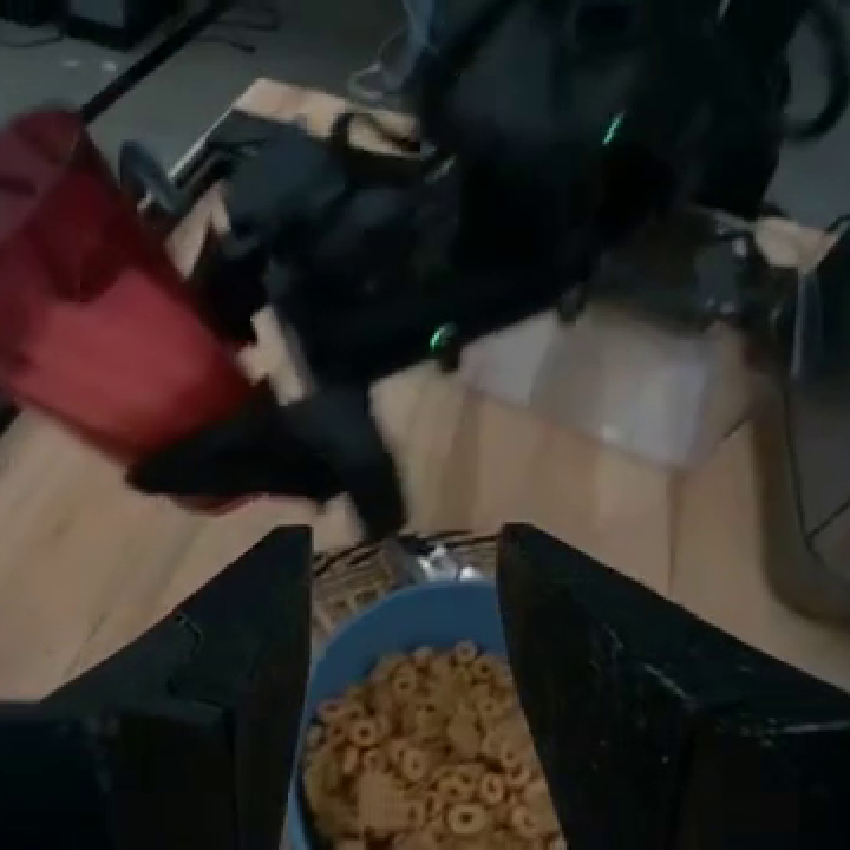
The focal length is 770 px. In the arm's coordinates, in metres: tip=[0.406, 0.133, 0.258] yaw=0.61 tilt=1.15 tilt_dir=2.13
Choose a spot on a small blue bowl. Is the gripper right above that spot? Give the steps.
Small blue bowl: pixel (430, 615)
Going straight down, the gripper lands: below the image
Error right in the image ≈ 0.043 m
Error up in the image ≈ 0.116 m
Image right, in the arm's axes = (cos(yaw), sin(yaw)) = (cos(0.61), sin(0.61)) = (0.820, 0.573)
Image up, in the arm's axes = (-sin(yaw), cos(yaw)) = (-0.573, 0.820)
Move = error right × image right + error up × image up = 0.043 × (0.820, 0.573) + 0.116 × (-0.573, 0.820) = (-0.031, 0.120) m
Target = tip + move = (0.406, 0.133) + (-0.031, 0.120) = (0.375, 0.253) m
Length of the move = √((-0.031)² + 0.120²) = 0.124 m
Lined up (within 0.02 m)? 0.124 ≥ 0.02, so no
